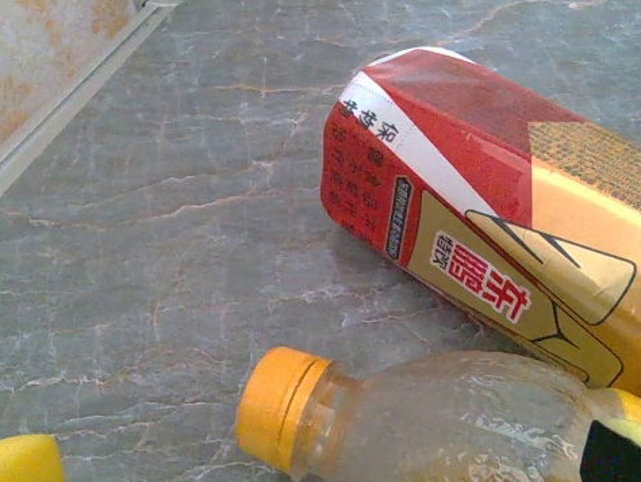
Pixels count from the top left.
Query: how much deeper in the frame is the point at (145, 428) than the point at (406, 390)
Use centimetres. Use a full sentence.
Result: Along the optical axis, the point at (145, 428) is offset behind the point at (406, 390) by 5.1 centimetres.
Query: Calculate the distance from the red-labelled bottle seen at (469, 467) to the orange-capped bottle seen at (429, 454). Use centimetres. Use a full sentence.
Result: The direct distance between the red-labelled bottle seen at (469, 467) and the orange-capped bottle seen at (429, 454) works out to 0.9 centimetres.
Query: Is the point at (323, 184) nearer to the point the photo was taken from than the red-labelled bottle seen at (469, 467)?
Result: No
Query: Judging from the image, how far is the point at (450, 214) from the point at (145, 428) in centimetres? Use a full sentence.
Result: The 3D distance between the point at (450, 214) and the point at (145, 428) comes to 12.0 centimetres.
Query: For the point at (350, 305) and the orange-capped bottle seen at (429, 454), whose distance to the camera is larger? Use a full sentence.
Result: Measured from the camera, the farther of the point at (350, 305) and the orange-capped bottle seen at (429, 454) is the point at (350, 305).
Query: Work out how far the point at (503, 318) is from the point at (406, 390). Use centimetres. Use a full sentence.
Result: Taking depth into account, the point at (503, 318) and the point at (406, 390) are 5.3 centimetres apart.
